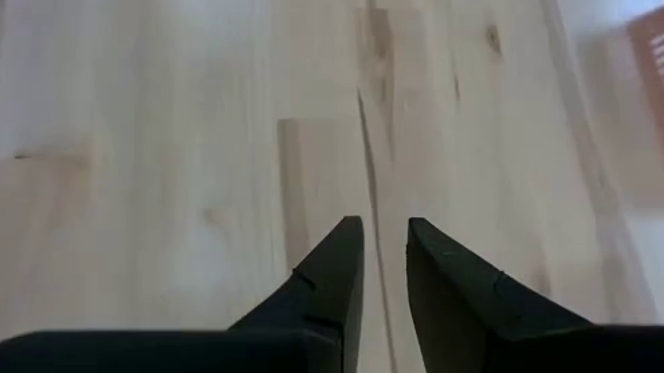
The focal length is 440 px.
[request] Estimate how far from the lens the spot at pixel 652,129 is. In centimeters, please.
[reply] Around 24.5 centimeters.
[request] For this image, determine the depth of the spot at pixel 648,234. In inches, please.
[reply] Around 9.1 inches.
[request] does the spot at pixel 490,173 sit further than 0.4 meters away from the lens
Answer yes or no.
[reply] No.
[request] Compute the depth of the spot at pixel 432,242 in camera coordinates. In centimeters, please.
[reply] Around 9.0 centimeters.
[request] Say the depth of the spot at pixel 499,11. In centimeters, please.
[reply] Around 25.1 centimeters.
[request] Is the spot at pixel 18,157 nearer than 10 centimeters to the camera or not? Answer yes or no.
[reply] No.
